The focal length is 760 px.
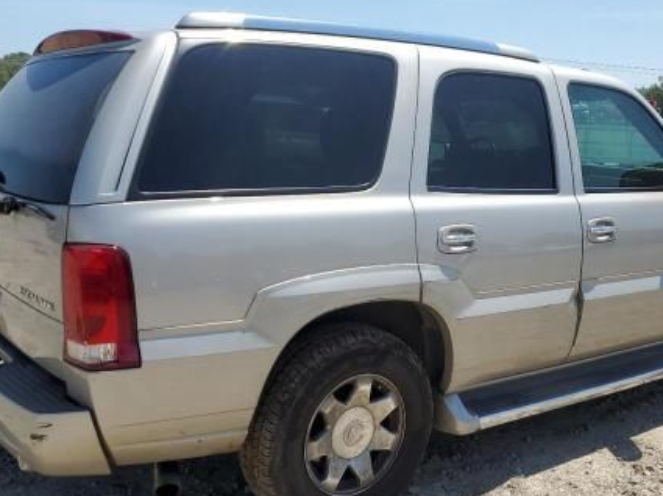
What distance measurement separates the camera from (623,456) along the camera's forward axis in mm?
3966

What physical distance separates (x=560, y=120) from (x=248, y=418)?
214 cm

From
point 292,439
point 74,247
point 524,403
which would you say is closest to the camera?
point 74,247

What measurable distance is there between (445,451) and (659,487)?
1.05m

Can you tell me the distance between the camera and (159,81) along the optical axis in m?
2.65

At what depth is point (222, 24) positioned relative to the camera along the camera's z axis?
9.31 feet

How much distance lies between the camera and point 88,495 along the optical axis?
3.40 meters

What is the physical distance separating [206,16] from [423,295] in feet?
4.52

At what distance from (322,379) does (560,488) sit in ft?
4.87

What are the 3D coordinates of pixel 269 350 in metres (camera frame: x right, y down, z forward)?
(-0.23, 0.37, 2.76)

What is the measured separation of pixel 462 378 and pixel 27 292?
187 centimetres

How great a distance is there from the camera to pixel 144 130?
2594 mm

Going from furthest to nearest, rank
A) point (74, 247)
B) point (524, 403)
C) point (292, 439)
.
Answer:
point (524, 403)
point (292, 439)
point (74, 247)

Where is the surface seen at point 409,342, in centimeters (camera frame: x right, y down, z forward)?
(35, 42, 335)

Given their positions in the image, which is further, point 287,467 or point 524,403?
point 524,403

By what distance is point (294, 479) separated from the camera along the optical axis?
9.73ft

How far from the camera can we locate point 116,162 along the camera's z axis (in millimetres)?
2543

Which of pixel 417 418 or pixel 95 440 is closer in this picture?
pixel 95 440

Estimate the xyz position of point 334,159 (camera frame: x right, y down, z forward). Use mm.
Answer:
(13, -349, 3007)

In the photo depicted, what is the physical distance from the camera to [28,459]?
2619mm

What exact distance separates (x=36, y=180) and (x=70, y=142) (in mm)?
209

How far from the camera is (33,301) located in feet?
9.04

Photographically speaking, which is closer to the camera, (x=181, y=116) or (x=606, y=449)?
(x=181, y=116)
